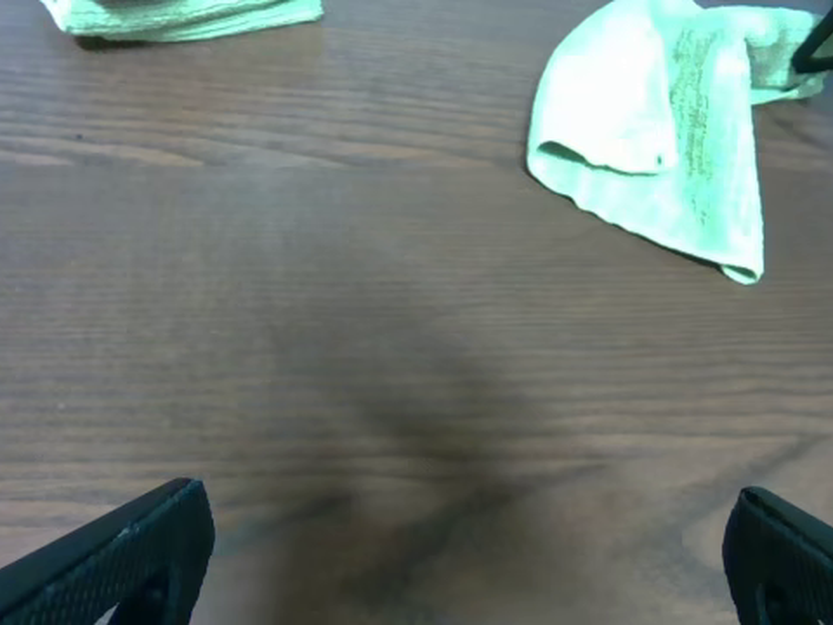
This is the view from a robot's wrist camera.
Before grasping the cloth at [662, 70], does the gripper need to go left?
no

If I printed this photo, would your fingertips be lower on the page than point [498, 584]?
No.

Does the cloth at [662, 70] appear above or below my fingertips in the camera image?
In the camera image, the cloth at [662, 70] is above the fingertips.

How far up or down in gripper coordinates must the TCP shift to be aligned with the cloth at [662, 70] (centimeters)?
Shift 5.5 centimeters up.

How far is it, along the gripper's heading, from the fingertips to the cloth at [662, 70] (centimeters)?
30.5 centimeters or so.

